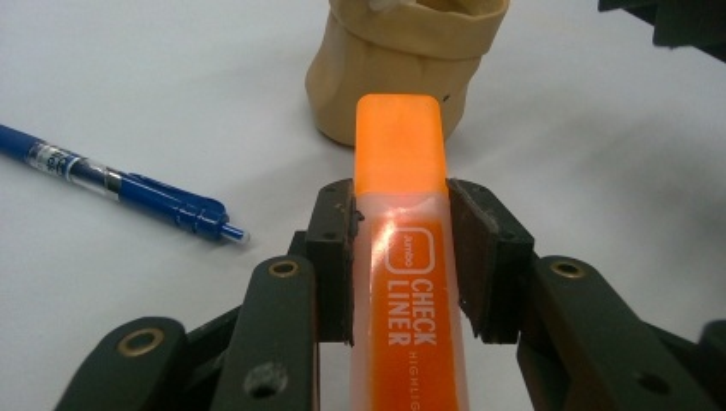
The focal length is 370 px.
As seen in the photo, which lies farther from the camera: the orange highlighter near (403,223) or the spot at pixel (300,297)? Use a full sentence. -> Between the orange highlighter near (403,223) and the spot at pixel (300,297), the one lying at greater depth is the orange highlighter near (403,223).
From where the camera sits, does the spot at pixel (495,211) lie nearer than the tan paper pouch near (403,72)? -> yes
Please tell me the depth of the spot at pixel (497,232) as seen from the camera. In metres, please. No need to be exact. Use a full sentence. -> The spot at pixel (497,232) is at a depth of 0.07 m.
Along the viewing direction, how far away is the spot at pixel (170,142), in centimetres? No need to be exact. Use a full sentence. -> The spot at pixel (170,142) sits 18 cm from the camera.
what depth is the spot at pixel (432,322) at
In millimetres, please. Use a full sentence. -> From the viewpoint of this photo, the spot at pixel (432,322) is 75 mm away.
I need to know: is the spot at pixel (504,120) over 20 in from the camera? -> no
